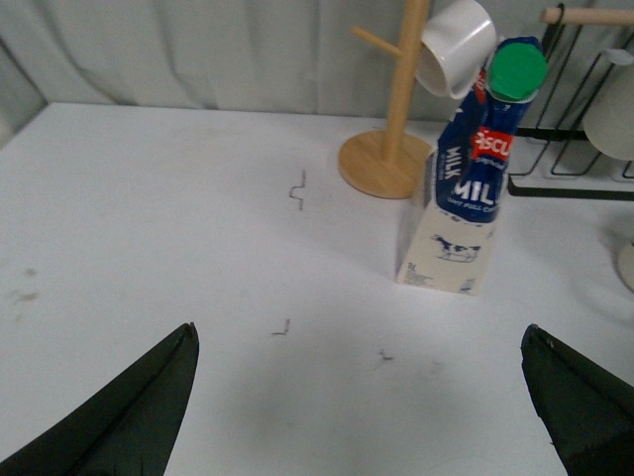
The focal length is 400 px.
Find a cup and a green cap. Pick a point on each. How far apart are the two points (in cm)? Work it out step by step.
Cup: at (459, 39), depth ~ 36.6 cm
Green cap: at (518, 66), depth ~ 21.8 cm
Gap across the image ~ 9.5 cm
Depth gap = 36.6 - 21.8 = 14.8 cm
Total distance = sqrt(gap across the image**2 + depth gap**2) = sqrt(9.5**2 + 14.8**2) = 17.6 cm
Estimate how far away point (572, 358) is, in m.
0.085
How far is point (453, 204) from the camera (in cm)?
26.5
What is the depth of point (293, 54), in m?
0.480
